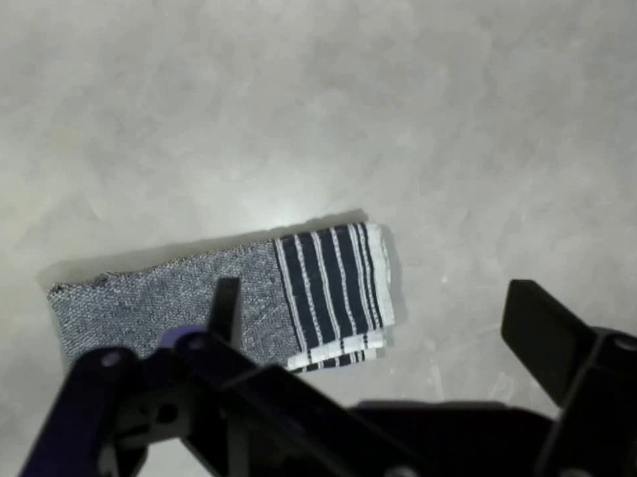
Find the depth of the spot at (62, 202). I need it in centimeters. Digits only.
42.9
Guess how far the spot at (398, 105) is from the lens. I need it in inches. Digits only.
20.1
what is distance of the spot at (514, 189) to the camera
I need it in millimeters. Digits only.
590
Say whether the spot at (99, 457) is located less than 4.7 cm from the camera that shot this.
No
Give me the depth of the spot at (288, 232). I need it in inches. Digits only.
20.1
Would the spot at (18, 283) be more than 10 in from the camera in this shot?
Yes
